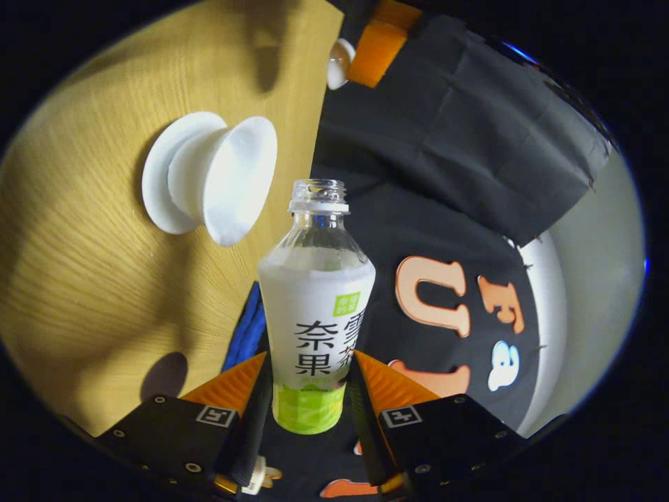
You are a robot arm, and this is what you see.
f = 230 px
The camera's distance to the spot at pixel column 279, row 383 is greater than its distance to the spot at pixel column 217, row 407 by 4 cm.
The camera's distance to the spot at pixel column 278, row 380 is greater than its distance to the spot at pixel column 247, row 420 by 4 cm.
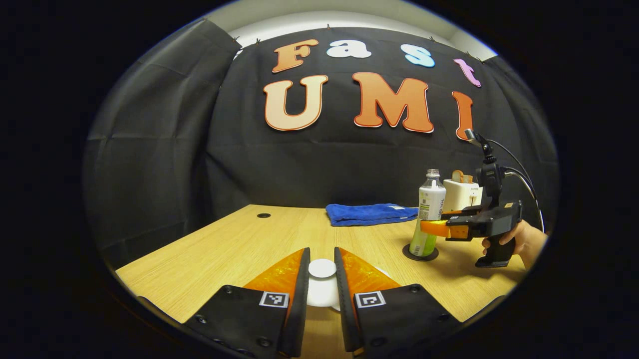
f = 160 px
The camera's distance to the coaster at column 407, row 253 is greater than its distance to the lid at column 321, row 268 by 22 cm.
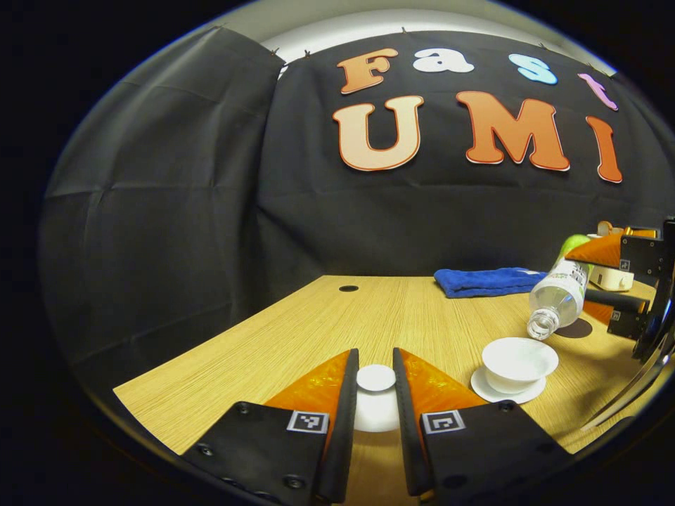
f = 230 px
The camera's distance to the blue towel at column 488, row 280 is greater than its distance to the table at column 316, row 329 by 9 cm.
